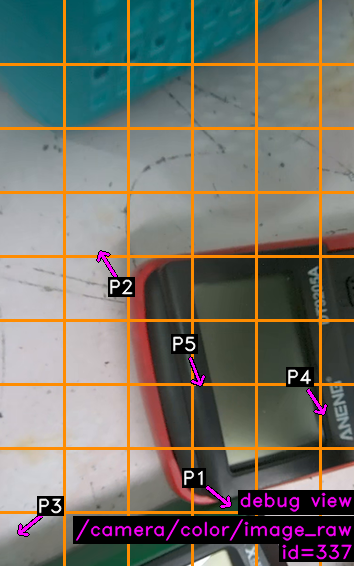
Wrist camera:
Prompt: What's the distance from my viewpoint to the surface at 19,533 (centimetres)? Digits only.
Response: 10.9

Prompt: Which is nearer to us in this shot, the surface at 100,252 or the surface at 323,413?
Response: surface at 323,413

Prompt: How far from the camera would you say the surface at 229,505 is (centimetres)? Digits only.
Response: 10.0

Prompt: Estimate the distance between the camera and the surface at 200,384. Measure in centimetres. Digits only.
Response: 9.6

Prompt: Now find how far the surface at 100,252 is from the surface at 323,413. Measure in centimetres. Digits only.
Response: 10.1

